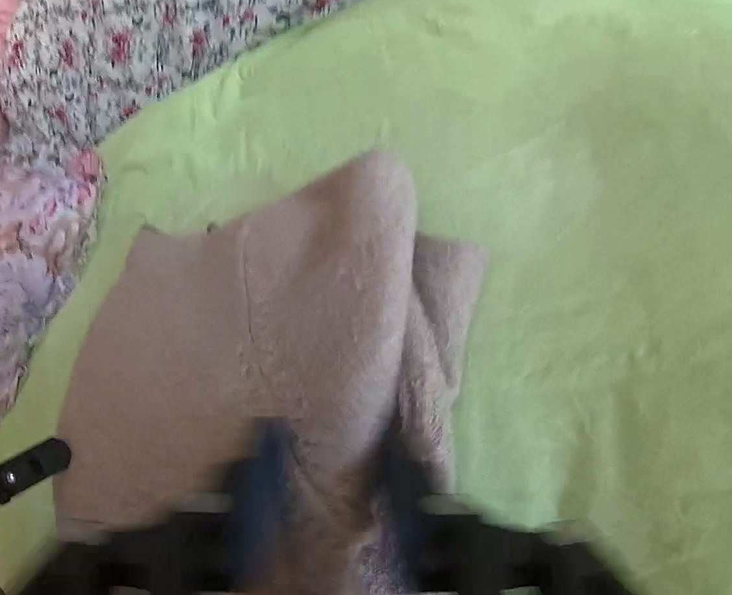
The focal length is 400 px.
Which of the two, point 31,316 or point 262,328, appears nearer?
point 262,328

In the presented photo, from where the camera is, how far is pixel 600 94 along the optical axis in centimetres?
20.8

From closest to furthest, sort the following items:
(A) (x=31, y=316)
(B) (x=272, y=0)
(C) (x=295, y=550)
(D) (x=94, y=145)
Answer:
(C) (x=295, y=550) < (B) (x=272, y=0) < (A) (x=31, y=316) < (D) (x=94, y=145)

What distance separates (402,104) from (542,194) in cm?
14.7

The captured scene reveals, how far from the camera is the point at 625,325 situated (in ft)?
0.460

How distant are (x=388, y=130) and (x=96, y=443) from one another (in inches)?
11.11

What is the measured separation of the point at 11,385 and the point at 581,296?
642 mm

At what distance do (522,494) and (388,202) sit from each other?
0.410 feet

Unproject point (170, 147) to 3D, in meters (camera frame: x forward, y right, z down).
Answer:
(0.408, -0.225, -0.183)

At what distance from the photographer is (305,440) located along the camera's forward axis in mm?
110

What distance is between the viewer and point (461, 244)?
18.4 cm

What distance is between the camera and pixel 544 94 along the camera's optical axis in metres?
0.231

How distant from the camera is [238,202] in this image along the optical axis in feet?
1.113

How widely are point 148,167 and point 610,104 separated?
1.562 ft

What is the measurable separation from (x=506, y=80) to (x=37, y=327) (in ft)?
2.103

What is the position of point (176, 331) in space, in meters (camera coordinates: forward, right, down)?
(0.175, -0.091, 0.016)

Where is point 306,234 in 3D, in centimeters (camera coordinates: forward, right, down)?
(17.3, -2.6, -2.8)

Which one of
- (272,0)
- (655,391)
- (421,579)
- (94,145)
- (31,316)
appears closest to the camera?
(421,579)

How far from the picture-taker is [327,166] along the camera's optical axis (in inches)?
11.91

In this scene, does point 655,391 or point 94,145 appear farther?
point 94,145

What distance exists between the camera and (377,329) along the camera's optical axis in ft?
0.399

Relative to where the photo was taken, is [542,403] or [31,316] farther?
[31,316]

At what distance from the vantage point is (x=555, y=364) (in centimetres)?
14.9
